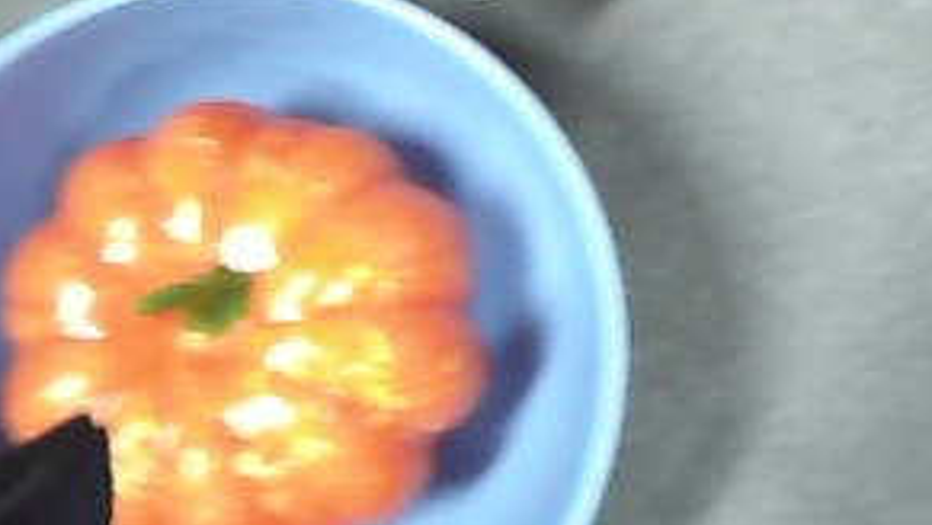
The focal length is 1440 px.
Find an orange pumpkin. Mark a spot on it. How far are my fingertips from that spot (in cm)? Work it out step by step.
Where the fingertips would meet: pixel (620, 457), depth ≈ 12.3 cm
Orange pumpkin: pixel (238, 292), depth ≈ 24.0 cm
Ahead = object depth - fingertip depth = 24.0 - 12.3 = 11.7 cm
Right of the fingertips ≈ -6.2 cm
Down from the fingertips ≈ 0.1 cm
Total distance = sqrt(ahead^2 + right^2 + down^2) = sqrt(11.7^2 + (-6.2)^2 + 0.1^2) = 13.2 cm
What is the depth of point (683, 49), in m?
0.312
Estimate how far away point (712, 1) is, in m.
0.314
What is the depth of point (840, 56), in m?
0.311
